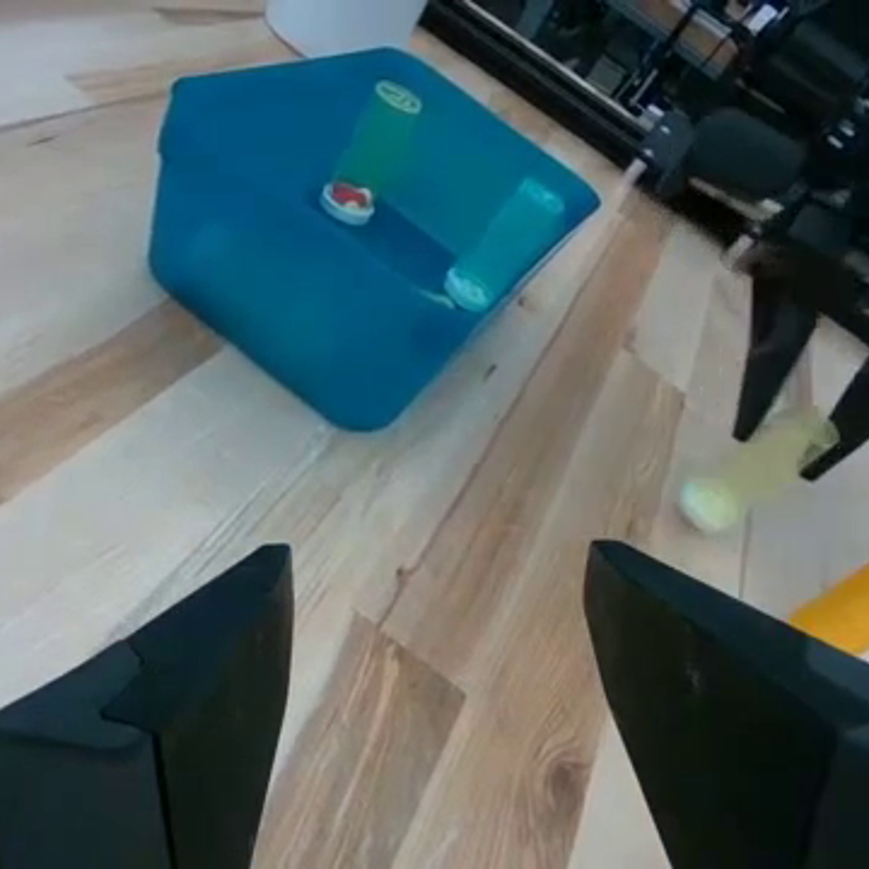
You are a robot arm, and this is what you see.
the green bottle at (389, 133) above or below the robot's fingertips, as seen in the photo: Above
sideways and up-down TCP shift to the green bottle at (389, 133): Left by 1 cm, then up by 7 cm
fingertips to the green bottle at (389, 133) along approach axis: 28 cm
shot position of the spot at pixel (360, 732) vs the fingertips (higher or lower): Lower
